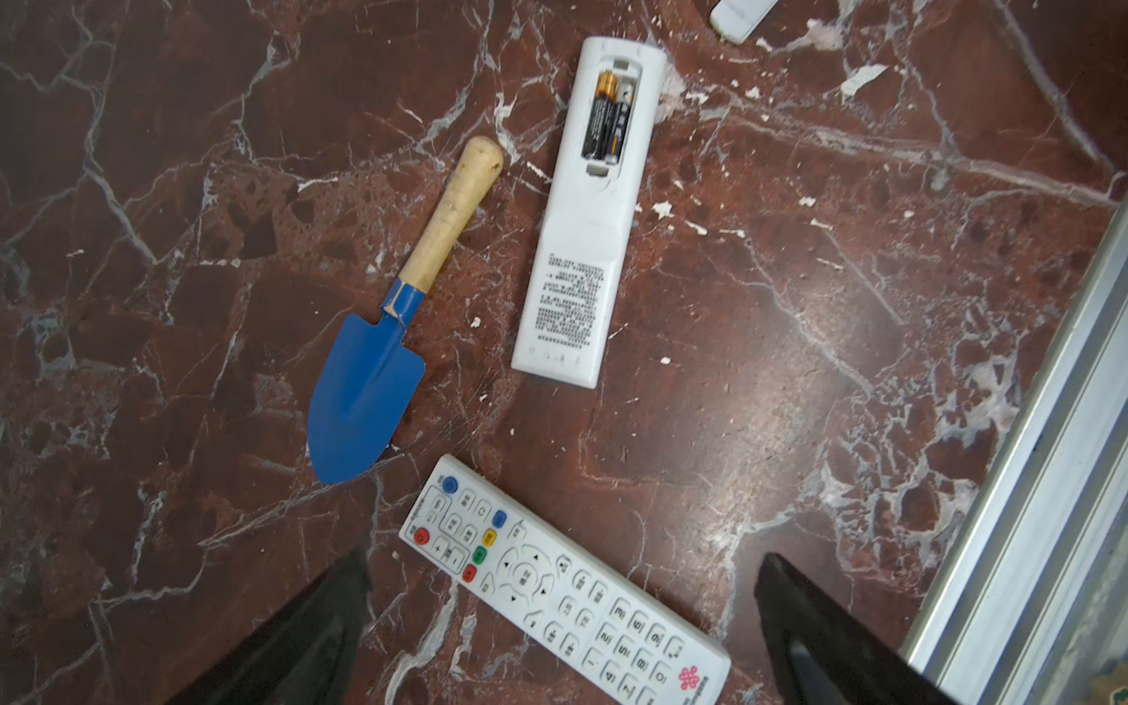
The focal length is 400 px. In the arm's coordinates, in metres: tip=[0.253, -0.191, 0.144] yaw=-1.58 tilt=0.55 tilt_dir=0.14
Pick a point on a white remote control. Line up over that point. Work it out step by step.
White remote control: pixel (608, 630)
Going straight down, the gripper lands at: (579, 465)
Offset right in the image ≈ 0.015 m
Offset up in the image ≈ -0.075 m
Image right, in the arm's axes = (cos(yaw), sin(yaw)) = (cos(-1.58), sin(-1.58)) = (-0.009, -1.000)
Image up, in the arm's axes = (-sin(yaw), cos(yaw)) = (1.000, -0.009)
Move = offset right * image right + offset up * image up = 0.015 * (-0.009, -1.000) + (-0.075) * (1.000, -0.009) = (-0.075, -0.014) m
Goal = tip + move = (0.253, -0.191) + (-0.075, -0.014) = (0.178, -0.205) m
Distance to move = sqrt((-0.075)^2 + (-0.014)^2) = 0.076 m
Lined up before moving (within 0.02 m)? 0.076 >= 0.02, so no
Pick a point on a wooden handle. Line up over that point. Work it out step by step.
Wooden handle: pixel (483, 157)
Going straight down, the gripper lands at: (579, 465)
Offset right in the image ≈ -0.050 m
Offset up in the image ≈ 0.163 m
Image right, in the arm's axes = (cos(yaw), sin(yaw)) = (cos(-1.58), sin(-1.58)) = (-0.009, -1.000)
Image up, in the arm's axes = (-sin(yaw), cos(yaw)) = (1.000, -0.009)
Move = offset right * image right + offset up * image up = -0.050 * (-0.009, -1.000) + 0.163 * (1.000, -0.009) = (0.163, 0.049) m
Goal = tip + move = (0.253, -0.191) + (0.163, 0.049) = (0.416, -0.142) m
Distance to move = sqrt(0.163^2 + 0.049^2) = 0.170 m
Lined up before moving (within 0.02 m)? 0.170 >= 0.02, so no
